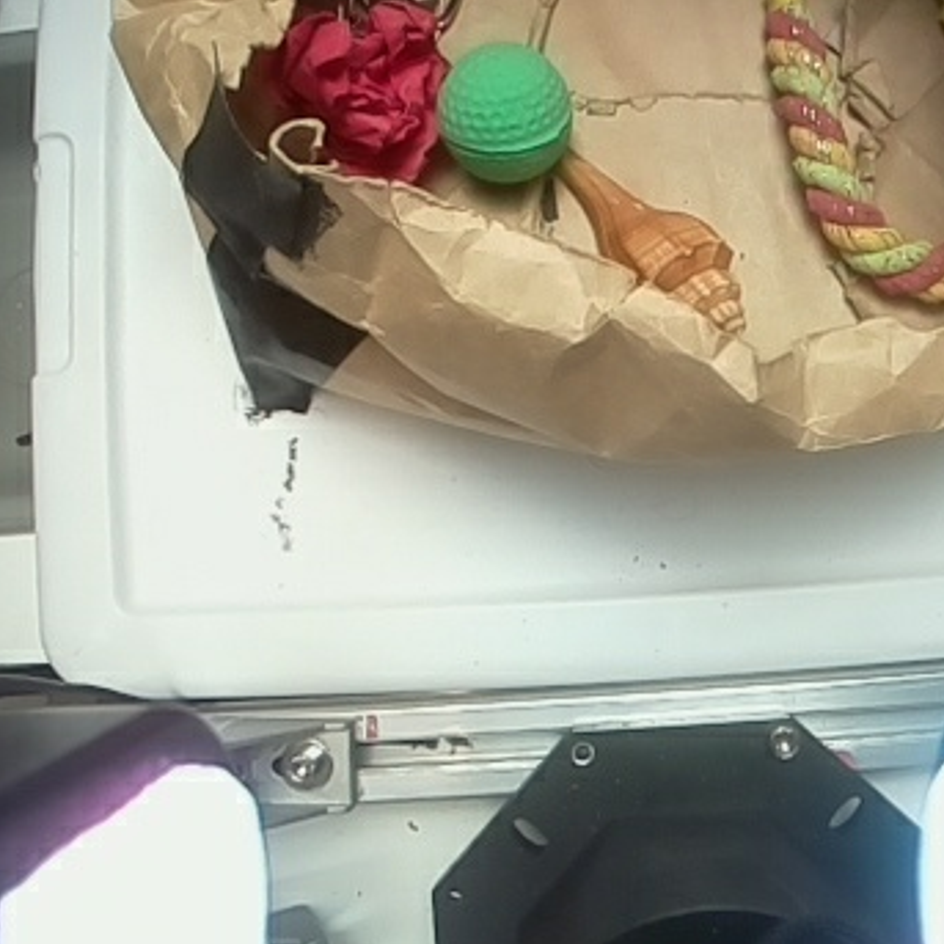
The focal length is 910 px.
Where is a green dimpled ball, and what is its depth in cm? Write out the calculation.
Pixel: (505, 97)
Edges: (505, 45), (505, 183)
Apparent size = 183 - 45 = 138 px
True size ~ 4.0 cm
Distance = focal length * true size / apparent size = 910 * 4.0 / 138 = 26.4 cm
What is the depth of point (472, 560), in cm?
29.0
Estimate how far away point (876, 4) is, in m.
0.300
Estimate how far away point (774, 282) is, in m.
0.295
